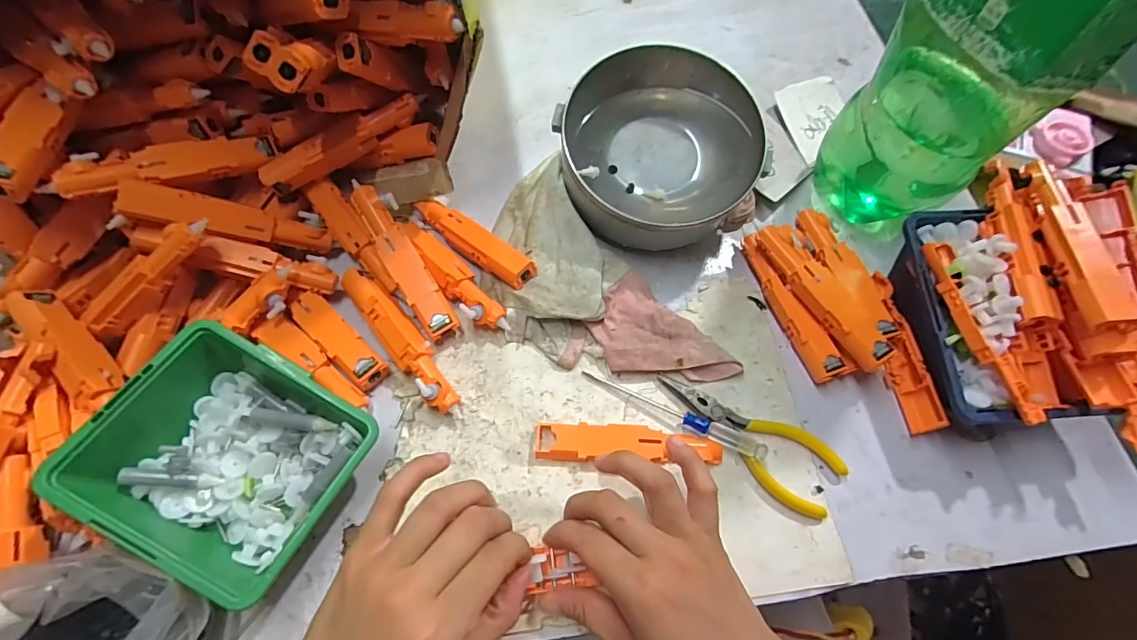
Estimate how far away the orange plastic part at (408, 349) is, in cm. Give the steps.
Opposite edges: (347, 270), (455, 408)
Real span parallel to the image plane ≈ 11.9 cm
Span in the image = √((455 − 347)² + (408 − 270)²) = 175 px
Focal length ≈ 500 px
Depth = focal length × real span ÷ span in the image = 500 × 11.9 ÷ 175 = 34.0 cm
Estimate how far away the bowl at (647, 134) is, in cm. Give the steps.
Opposite edges: (559, 149), (770, 149)
Real span parallel to the image plane ≈ 16.1 cm
Span in the image = 770 − 559 = 211 px
Depth = focal length × real span ÷ span in the image = 500 × 16.1 ÷ 211 = 38.2 cm
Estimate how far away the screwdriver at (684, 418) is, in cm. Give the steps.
Opposite edges: (582, 372), (766, 454)
Real span parallel to the image plane ≈ 13.4 cm
Span in the image = √((766 − 582)² + (454 − 372)²) = 201 px
Depth = focal length × real span ÷ span in the image = 500 × 13.4 ÷ 201 = 33.3 cm
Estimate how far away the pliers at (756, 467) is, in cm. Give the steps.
Opposite edges: (658, 377), (826, 516)
Real span parallel to the image plane ≈ 14.5 cm
Span in the image = √((826 − 658)² + (516 − 377)²) = 218 px
Depth = focal length × real span ÷ span in the image = 500 × 14.5 ÷ 218 = 33.3 cm
